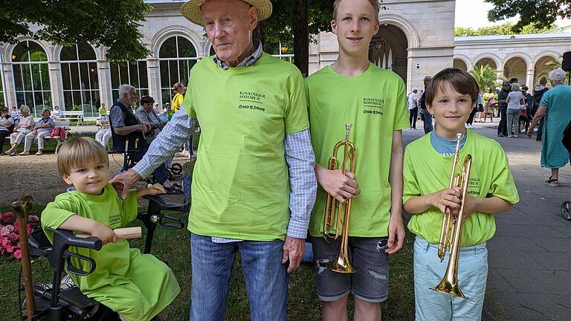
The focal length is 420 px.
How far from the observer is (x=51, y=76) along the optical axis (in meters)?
30.8

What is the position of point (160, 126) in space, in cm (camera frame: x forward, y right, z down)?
(972, -288, -78)

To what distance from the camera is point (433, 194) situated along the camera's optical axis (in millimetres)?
2291

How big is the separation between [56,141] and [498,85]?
4207 cm

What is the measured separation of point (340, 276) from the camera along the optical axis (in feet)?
7.88

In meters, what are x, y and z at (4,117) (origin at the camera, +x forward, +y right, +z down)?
(16.12, -10.78, -1.67)

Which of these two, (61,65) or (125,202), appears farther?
(61,65)

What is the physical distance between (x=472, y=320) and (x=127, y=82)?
3191cm

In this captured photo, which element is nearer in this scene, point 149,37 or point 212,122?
point 212,122

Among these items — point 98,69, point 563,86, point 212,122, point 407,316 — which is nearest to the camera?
point 212,122

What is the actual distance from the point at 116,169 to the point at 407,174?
33.2ft

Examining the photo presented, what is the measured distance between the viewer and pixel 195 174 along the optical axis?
7.27 feet

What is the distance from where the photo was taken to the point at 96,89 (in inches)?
1228

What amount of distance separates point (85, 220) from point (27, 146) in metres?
14.8

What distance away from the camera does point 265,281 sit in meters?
2.09

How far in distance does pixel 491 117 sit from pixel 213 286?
1081 inches

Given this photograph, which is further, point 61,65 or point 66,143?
point 61,65

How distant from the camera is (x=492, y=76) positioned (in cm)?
4275

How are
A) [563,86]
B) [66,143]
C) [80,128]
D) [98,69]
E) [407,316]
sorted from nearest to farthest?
[66,143] → [407,316] → [563,86] → [80,128] → [98,69]

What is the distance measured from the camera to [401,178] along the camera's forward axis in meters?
2.43

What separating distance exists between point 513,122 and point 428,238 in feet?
57.1

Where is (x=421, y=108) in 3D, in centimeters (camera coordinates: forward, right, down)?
(1692, 550, -211)

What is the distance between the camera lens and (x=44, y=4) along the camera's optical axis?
28.5ft
